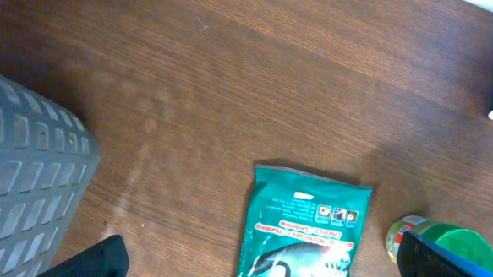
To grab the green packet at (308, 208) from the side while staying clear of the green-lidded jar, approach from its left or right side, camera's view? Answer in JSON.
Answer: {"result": "left"}
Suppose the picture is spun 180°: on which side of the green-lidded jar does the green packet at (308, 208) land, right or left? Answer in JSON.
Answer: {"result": "right"}
